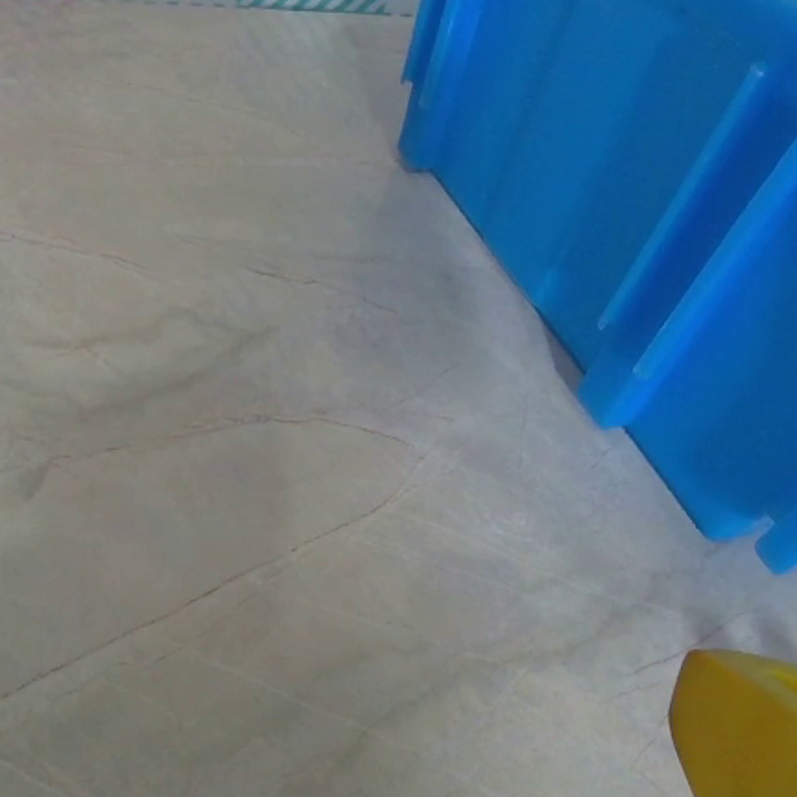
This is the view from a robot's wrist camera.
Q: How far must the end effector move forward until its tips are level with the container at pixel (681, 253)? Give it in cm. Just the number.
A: 10.8
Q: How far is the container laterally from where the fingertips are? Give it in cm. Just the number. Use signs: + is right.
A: 9.3
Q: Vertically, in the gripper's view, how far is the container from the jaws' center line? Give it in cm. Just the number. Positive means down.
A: -3.2
